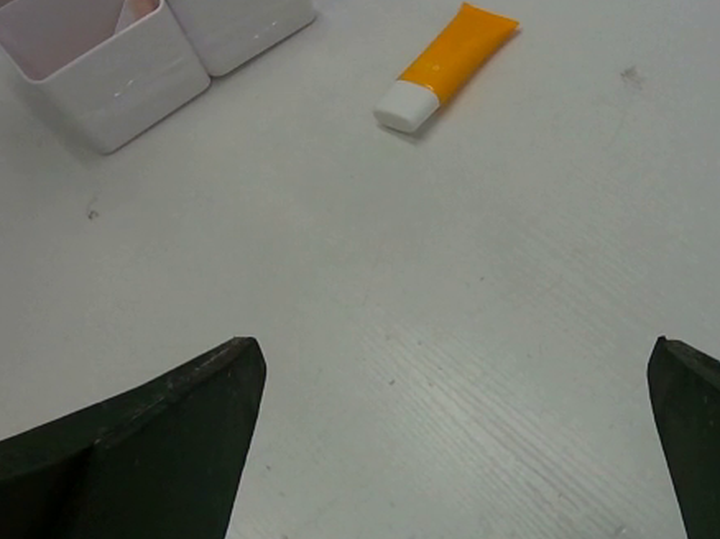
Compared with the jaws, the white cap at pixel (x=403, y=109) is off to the left.
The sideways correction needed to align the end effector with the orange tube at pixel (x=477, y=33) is 1.5 cm to the right.
